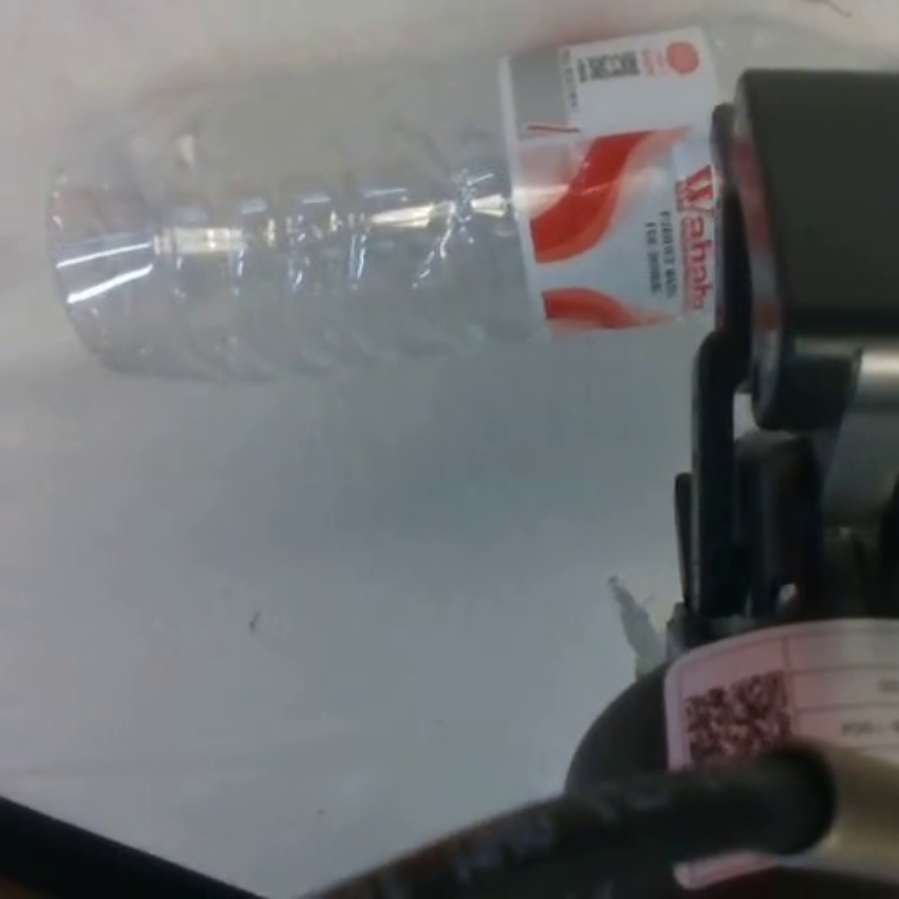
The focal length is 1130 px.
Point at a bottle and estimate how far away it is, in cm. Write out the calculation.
Location: (319, 223)
Edges: (441, 63), (482, 343)
Apparent size = √((482 − 441)² + (343 − 63)²) = 283 px
True size ≈ 6.9 cm
Distance from the camera = focal length × true size / apparent size = 1130 × 6.9 / 283 = 27.6 cm
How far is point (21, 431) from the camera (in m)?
0.381
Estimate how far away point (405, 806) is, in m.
0.658
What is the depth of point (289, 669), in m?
0.522
